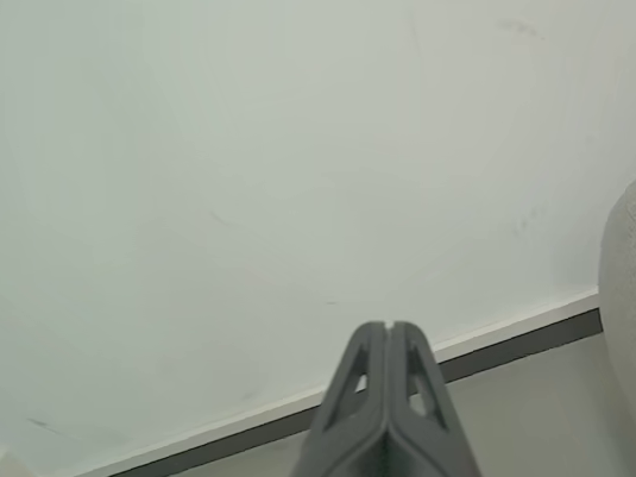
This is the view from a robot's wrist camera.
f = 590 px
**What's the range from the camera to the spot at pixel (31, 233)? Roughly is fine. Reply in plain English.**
The spot at pixel (31, 233) lies at roughly 82 cm from the camera.

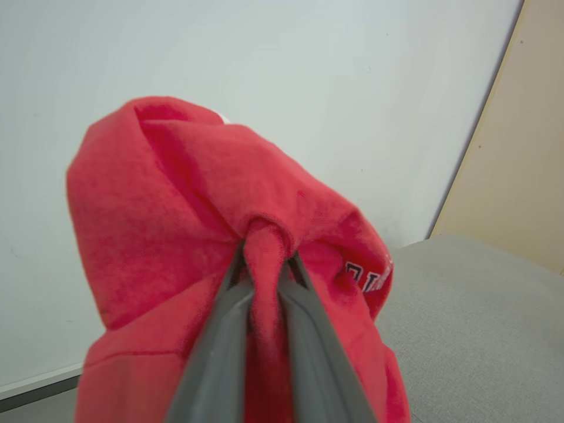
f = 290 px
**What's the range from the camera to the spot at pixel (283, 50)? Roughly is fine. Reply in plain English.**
The spot at pixel (283, 50) lies at roughly 66 cm from the camera.

